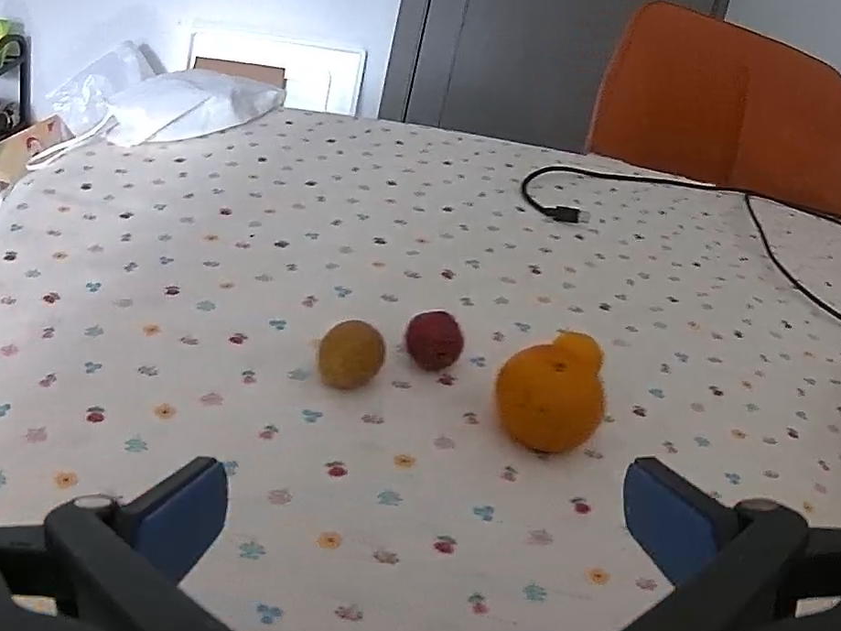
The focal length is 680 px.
1. How far does the brownish-green round fruit at (x=353, y=351) lie from the point of view of this shot? Use cm. Roughly is fine. Use a full sentence.
From where the picture was taken, the brownish-green round fruit at (x=353, y=351) is about 26 cm away.
2. Does the brownish-green round fruit at (x=353, y=351) measure less than 1 cm from side to side? Answer yes or no.
no
